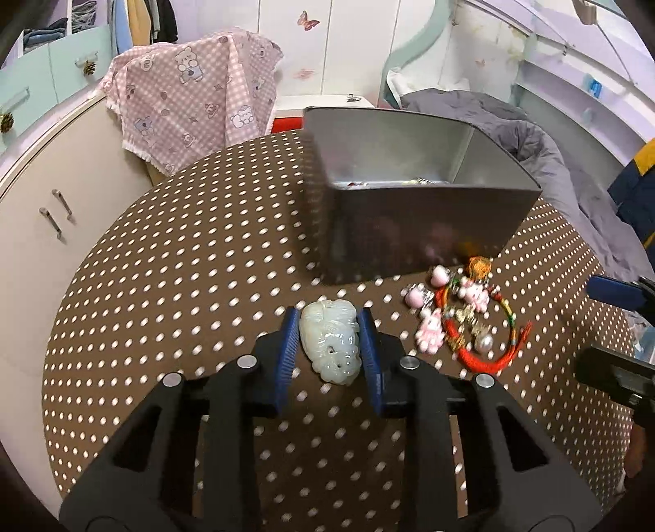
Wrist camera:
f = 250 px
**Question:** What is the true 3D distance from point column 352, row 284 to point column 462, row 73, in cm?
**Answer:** 193.9 cm

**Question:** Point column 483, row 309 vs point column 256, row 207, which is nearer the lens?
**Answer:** Point column 483, row 309

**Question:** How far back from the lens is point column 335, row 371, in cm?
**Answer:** 10.8 cm

